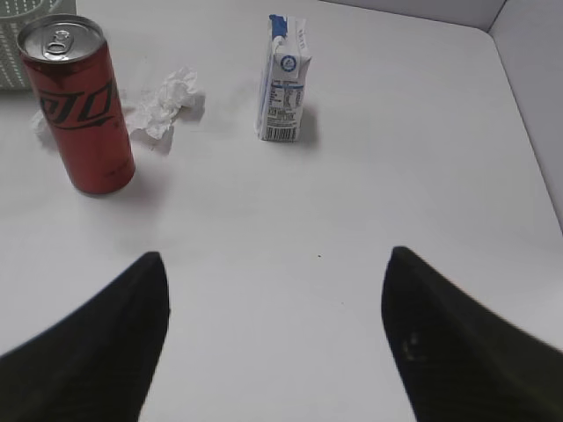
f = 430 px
remaining stroke from fingertips to the basket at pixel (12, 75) (centimeters)	32.6
L/R offset from the jaws to the basket (centimeters; use signs: + is left)	+24.4
